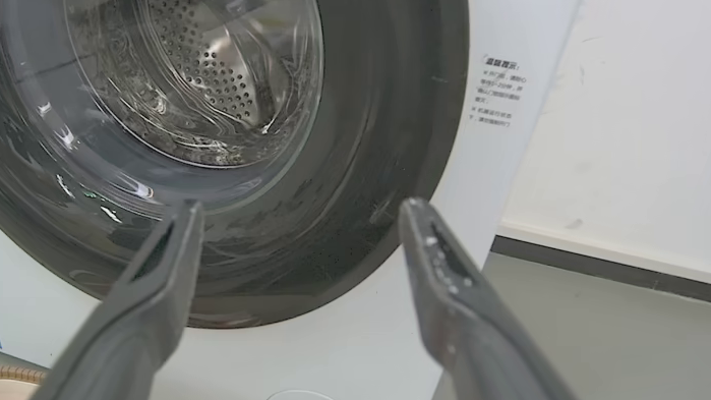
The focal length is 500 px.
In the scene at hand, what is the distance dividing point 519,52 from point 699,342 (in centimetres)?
84.6

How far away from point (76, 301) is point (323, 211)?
358mm

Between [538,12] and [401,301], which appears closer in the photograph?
[538,12]

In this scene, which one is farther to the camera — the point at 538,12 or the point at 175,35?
the point at 175,35

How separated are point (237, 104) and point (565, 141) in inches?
27.26

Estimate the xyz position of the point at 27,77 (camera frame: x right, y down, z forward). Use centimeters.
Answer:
(-30.2, -11.3, 42.2)

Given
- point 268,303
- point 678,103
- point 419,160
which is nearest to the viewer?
point 419,160

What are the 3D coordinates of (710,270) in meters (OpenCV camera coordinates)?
(0.670, 0.133, 1.024)

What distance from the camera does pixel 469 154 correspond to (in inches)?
15.29

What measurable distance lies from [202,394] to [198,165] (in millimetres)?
292

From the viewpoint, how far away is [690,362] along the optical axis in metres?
0.895

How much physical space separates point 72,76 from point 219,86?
143 mm

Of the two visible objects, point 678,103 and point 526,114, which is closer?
point 526,114

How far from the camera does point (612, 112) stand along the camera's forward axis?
0.912 metres

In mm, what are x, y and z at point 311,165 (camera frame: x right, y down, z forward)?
(-35, -27, 383)

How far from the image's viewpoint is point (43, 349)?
0.604m

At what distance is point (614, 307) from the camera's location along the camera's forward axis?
995mm

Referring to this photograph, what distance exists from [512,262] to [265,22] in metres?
0.820

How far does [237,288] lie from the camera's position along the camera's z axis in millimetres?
432

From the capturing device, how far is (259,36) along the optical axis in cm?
41.5

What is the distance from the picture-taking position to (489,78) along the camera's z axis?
36.1cm

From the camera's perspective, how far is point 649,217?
995 mm

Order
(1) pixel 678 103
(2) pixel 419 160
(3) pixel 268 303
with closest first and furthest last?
(2) pixel 419 160, (3) pixel 268 303, (1) pixel 678 103
